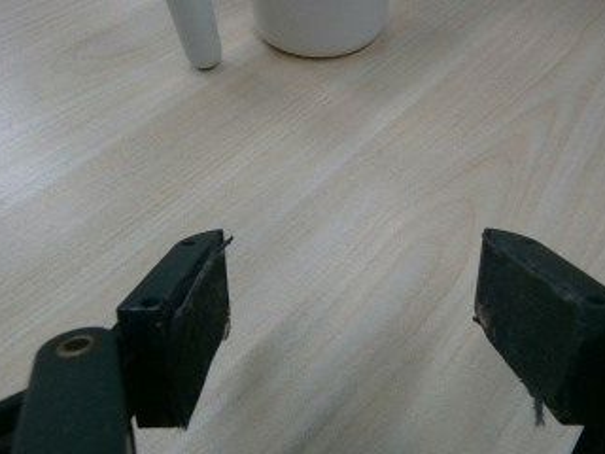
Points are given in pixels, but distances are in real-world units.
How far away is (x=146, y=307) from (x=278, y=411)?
6.2 cm

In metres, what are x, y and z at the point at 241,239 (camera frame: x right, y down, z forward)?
(-0.021, 0.004, 0.145)

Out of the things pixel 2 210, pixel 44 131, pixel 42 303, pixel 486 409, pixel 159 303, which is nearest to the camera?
pixel 159 303

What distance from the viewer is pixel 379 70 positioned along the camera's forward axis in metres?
0.198

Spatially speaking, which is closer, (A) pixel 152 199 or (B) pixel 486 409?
(B) pixel 486 409

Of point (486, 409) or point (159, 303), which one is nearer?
point (159, 303)

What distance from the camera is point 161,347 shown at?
67 millimetres

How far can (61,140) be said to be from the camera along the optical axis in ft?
0.579

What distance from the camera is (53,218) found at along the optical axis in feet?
0.502

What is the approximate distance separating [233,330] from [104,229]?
2.47 inches

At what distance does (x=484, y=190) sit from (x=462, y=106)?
49 millimetres

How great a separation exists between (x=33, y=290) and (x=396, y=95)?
16.3 centimetres

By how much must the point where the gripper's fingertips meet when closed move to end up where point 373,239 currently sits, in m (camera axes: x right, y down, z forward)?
(0.010, -0.002, 0.032)

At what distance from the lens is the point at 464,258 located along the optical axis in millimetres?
138

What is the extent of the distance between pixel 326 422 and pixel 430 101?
0.470ft

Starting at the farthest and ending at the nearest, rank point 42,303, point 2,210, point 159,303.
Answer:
point 2,210
point 42,303
point 159,303

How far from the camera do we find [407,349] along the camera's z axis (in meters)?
0.121

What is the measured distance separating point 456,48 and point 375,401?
18.2 cm

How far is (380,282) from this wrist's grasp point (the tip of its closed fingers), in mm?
27

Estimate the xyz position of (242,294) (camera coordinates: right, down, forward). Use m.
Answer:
(-0.019, 0.022, 0.133)

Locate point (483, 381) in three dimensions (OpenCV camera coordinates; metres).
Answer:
(0.052, 0.044, 0.115)

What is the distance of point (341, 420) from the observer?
4.35 inches

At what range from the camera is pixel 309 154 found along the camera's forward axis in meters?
0.167

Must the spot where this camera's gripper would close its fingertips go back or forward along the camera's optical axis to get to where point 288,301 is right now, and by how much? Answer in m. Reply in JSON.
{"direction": "forward", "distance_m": 0.019}

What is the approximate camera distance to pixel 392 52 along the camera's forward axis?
0.681 ft

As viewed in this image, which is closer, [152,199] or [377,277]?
[377,277]

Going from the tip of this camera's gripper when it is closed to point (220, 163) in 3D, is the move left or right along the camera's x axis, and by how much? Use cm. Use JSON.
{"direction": "left", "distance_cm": 4.8}
